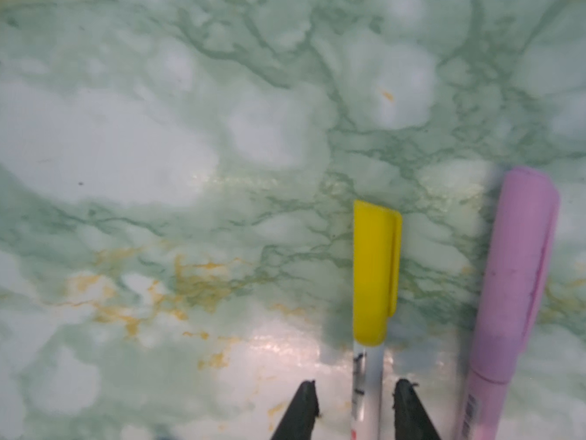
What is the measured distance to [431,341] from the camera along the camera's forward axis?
90 millimetres

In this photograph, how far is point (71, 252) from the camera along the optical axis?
12.7 centimetres

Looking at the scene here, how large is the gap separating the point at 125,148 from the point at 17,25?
46 millimetres

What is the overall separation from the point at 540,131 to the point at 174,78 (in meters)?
0.11

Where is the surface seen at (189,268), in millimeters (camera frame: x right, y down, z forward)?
(-35, 16, 113)

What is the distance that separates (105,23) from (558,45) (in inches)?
5.11

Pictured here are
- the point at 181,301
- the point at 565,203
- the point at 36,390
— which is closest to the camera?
the point at 565,203

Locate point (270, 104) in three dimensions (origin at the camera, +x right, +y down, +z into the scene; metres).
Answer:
(-0.006, -0.032, 0.092)

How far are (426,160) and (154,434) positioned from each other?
15.1 cm

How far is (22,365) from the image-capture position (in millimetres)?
148

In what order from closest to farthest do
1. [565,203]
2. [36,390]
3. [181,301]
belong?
[565,203]
[181,301]
[36,390]

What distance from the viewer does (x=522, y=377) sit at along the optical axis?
8.3cm

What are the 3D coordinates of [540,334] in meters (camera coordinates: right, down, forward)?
(0.079, 0.035, 0.079)

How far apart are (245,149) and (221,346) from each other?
0.07m

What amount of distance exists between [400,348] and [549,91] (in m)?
0.09

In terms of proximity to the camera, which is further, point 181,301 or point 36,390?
point 36,390

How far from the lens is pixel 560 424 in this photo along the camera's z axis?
0.268 feet

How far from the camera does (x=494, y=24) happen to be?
6.9cm

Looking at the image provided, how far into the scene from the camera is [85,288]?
129mm

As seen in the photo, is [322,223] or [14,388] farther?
[14,388]

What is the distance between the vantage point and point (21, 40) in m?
0.11

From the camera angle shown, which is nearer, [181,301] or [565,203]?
[565,203]

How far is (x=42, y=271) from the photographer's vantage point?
0.436 ft
